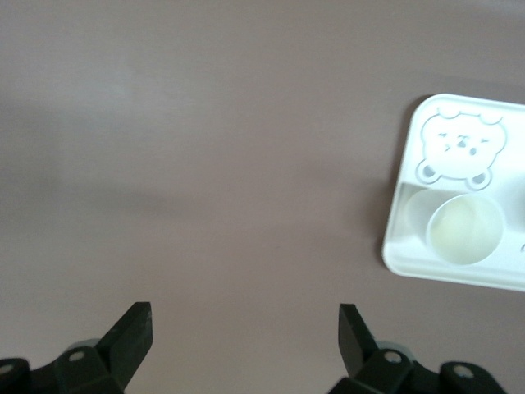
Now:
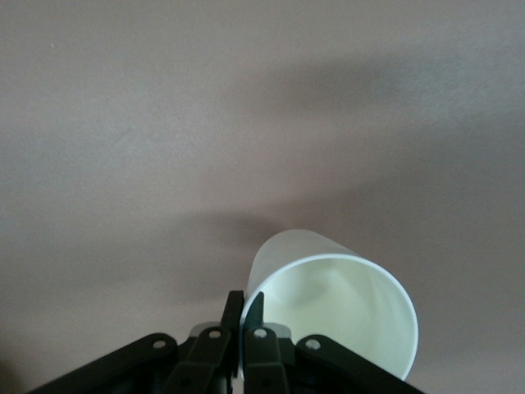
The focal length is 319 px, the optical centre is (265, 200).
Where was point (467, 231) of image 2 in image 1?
[226, 150]
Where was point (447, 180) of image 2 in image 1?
[218, 109]
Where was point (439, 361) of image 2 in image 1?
[194, 241]
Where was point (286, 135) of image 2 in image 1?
[125, 46]
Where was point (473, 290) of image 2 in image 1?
[224, 193]
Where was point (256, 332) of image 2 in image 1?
on the gripper
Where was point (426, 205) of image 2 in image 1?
[203, 122]
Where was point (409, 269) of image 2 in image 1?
[185, 164]
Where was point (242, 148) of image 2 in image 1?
[96, 45]
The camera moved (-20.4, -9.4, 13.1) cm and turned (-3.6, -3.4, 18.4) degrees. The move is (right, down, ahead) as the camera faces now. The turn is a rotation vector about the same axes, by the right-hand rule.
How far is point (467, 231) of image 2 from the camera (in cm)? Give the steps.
Match in image 1: (226, 150)
Lens distortion: small
Without the rotation = (226, 150) rotated by (3.6, 3.4, -18.4) degrees = (227, 142)
Parallax in x = 227 - 467 = -240 px
Pixels from centre = 227 - 265 = -38 px
Depth = (focal length × move right - pixels from centre × move ahead) / parallax = (319 × (-20.4) - (-38) × 13.1) / (-240) = (-6507.6 - (-497.8)) / (-240) = -6009.8 / (-240) = 25.0 cm
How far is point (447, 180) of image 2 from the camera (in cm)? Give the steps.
Match in image 1: (218, 109)
Lens distortion: small
Without the rotation = (218, 109) rotated by (3.6, 3.4, -18.4) degrees = (207, 105)
Parallax in x = 207 - 447 = -240 px
Pixels from centre = 207 - 265 = -58 px
Depth = (focal length × move right - pixels from centre × move ahead) / parallax = (319 × (-20.4) - (-58) × 13.1) / (-240) = (-6507.6 - (-759.8)) / (-240) = -5747.8 / (-240) = 23.9 cm
